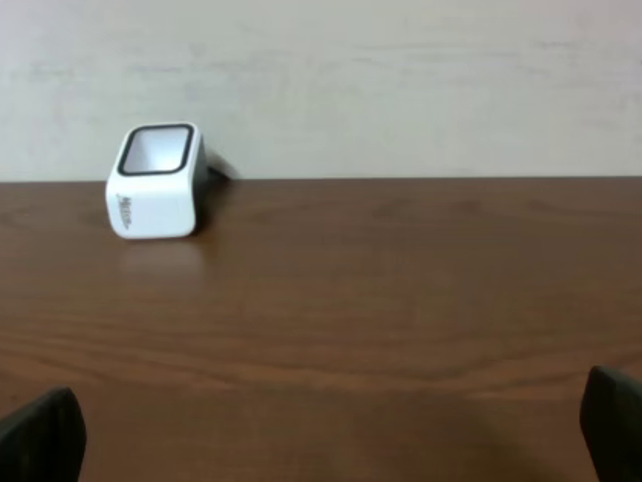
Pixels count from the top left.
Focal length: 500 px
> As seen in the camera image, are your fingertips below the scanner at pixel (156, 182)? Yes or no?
Yes.
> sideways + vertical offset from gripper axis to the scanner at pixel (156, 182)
16 cm left and 8 cm down.
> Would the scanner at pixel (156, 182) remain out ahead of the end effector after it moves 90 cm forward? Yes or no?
No.
